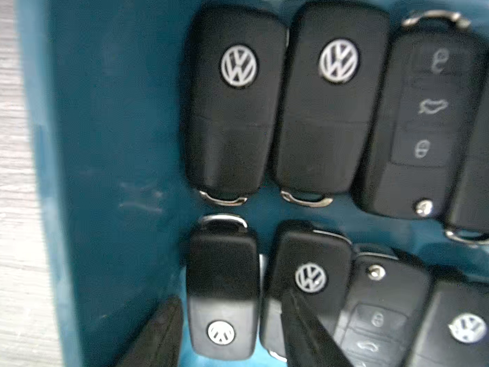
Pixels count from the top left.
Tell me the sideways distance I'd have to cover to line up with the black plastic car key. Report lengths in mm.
Left by 3 mm.

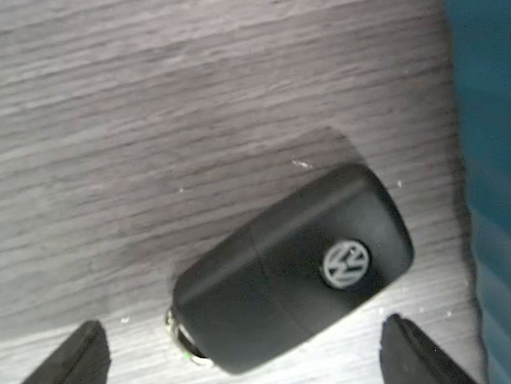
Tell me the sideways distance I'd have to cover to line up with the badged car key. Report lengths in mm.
Right by 14 mm.

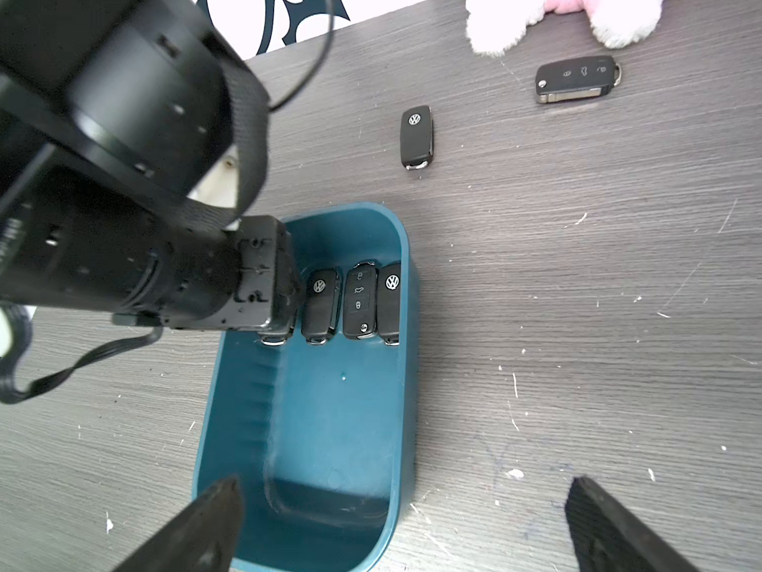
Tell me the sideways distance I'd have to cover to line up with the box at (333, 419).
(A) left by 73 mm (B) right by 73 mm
(A)

